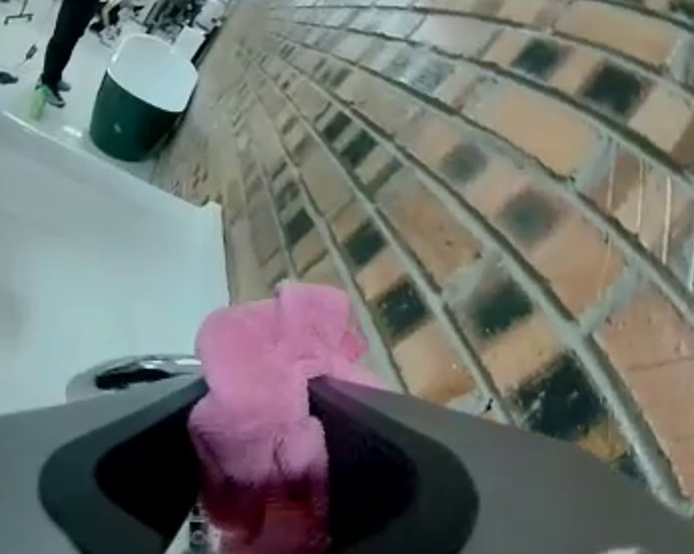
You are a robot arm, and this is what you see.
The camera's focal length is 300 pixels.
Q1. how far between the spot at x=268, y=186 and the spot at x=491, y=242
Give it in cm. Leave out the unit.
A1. 36.8

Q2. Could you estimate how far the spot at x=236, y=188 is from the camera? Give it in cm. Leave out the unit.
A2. 56.8

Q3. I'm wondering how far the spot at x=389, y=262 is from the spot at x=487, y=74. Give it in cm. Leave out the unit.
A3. 20.1

